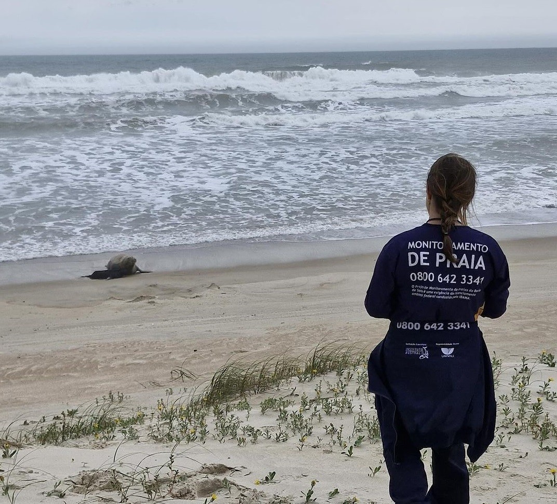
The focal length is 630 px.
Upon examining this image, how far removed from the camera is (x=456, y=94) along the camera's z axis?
113ft

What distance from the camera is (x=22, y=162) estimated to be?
14.6 meters

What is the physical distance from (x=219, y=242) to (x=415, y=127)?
1325 cm

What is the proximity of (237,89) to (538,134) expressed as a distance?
1863 centimetres

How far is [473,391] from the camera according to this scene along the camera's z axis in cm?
240

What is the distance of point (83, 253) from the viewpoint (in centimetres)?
933

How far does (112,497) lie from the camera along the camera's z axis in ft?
9.84

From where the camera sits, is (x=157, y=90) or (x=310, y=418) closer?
(x=310, y=418)

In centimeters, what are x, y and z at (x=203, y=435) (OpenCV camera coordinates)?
(-46, 111, 380)

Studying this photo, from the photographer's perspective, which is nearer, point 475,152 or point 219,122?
point 475,152

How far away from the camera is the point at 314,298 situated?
25.7 feet

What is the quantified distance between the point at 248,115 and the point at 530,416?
68.8 feet

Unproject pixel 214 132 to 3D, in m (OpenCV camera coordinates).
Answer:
(-2.05, -3.80, 19.97)

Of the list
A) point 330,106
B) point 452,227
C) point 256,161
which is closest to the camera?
point 452,227

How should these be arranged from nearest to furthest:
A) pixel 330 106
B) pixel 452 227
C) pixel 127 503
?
pixel 452 227 → pixel 127 503 → pixel 330 106

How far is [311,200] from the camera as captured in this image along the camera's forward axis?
39.3 ft

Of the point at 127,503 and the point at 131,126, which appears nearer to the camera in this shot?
the point at 127,503

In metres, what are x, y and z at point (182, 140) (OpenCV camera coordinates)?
(-2.79, -3.24, 18.28)

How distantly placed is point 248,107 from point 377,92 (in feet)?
32.7

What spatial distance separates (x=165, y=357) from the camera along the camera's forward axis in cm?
620

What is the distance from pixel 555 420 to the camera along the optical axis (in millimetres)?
3965

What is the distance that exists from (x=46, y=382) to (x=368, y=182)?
8.89 meters

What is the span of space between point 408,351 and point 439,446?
382 mm
